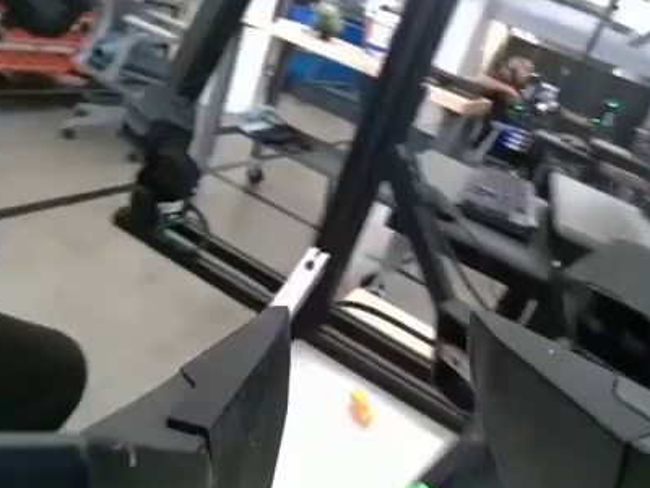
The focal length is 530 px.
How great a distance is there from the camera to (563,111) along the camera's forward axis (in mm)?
3129

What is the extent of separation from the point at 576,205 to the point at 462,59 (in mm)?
2499

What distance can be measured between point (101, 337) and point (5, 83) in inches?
76.93

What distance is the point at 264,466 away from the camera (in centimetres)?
8.5

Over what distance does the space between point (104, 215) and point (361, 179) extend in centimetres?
188.1

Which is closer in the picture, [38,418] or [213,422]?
[213,422]

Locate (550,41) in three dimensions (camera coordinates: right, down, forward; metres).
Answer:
(1.346, -1.209, 3.099)

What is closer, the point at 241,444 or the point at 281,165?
the point at 241,444

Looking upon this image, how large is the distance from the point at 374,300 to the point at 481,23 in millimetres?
2998

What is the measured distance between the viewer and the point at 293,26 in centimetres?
262.8

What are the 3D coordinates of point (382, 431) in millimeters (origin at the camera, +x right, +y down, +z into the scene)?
(55, 176, 495)

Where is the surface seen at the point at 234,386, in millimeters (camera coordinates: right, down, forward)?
(-12, 19, 71)

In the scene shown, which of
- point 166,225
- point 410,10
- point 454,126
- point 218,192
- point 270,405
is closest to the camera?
point 270,405

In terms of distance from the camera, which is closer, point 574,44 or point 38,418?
point 38,418

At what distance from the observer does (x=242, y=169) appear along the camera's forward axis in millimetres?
3101

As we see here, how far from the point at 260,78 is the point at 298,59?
0.412 m

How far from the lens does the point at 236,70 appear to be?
2.566m

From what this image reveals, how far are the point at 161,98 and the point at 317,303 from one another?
292 millimetres

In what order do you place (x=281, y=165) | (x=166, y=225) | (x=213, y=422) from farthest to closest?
(x=281, y=165) → (x=166, y=225) → (x=213, y=422)

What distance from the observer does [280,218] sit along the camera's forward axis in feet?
8.824

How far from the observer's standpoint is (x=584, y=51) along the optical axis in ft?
10.040

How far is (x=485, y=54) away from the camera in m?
3.206

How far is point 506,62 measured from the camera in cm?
316.7
